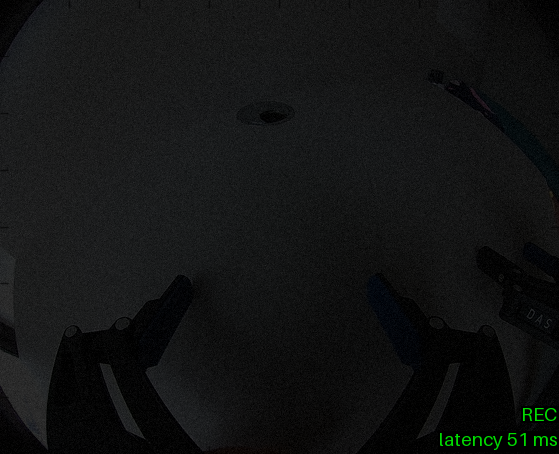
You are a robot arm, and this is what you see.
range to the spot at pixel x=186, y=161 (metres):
0.18
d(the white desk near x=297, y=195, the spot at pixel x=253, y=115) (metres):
0.13
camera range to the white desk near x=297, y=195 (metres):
0.15
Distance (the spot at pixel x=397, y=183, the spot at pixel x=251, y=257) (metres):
0.13
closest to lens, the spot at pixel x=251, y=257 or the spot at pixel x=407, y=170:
spot at pixel x=251, y=257
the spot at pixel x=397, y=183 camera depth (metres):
0.16
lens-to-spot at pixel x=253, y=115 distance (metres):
0.22
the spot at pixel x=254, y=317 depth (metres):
0.11
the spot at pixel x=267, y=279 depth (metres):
0.12
